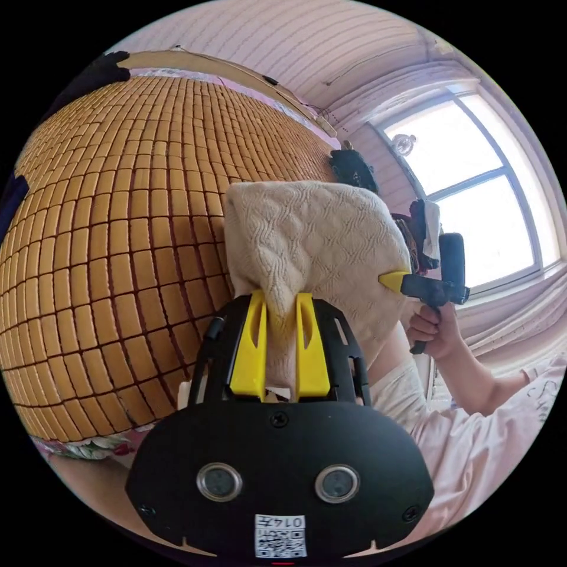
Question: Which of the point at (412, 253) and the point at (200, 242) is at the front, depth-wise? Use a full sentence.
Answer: Between the point at (412, 253) and the point at (200, 242), the one closer to the camera is the point at (200, 242).

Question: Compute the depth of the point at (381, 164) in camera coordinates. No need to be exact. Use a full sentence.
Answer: The distance from the camera to the point at (381, 164) is 1304 millimetres.

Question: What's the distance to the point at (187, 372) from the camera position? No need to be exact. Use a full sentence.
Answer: As far as I can tell, the point at (187, 372) is 146 millimetres from the camera.

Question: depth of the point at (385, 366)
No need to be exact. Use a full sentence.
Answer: The picture puts the point at (385, 366) at a depth of 334 millimetres.

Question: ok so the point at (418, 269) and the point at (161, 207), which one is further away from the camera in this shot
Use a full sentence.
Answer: Of the point at (418, 269) and the point at (161, 207), the more remote from the camera is the point at (418, 269).

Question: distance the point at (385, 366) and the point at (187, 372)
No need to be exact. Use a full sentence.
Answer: The actual distance between the point at (385, 366) and the point at (187, 372) is close to 404 millimetres.

